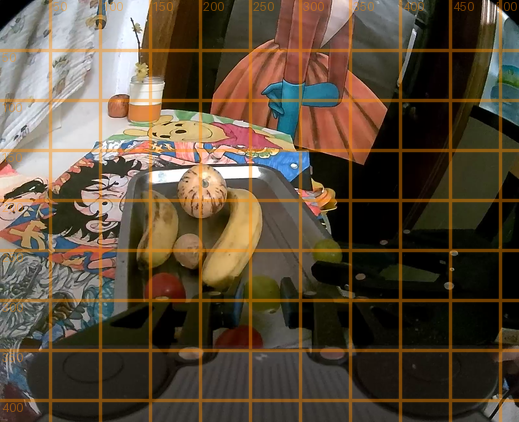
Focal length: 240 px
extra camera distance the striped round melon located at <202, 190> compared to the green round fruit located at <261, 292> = 2.9 inches
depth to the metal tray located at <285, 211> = 11.3 inches
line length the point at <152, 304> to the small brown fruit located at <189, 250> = 4.1 inches
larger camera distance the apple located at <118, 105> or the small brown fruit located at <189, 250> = The apple
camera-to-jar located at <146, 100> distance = 16.7 inches
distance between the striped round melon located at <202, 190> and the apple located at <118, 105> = 17.1 inches
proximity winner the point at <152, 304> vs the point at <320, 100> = The point at <152, 304>
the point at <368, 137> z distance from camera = 30.4 inches
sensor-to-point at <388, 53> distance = 22.5 inches
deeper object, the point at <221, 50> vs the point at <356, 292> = The point at <221, 50>
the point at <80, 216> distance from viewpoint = 8.1 inches
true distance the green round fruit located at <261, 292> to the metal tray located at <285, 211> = 6.0 inches
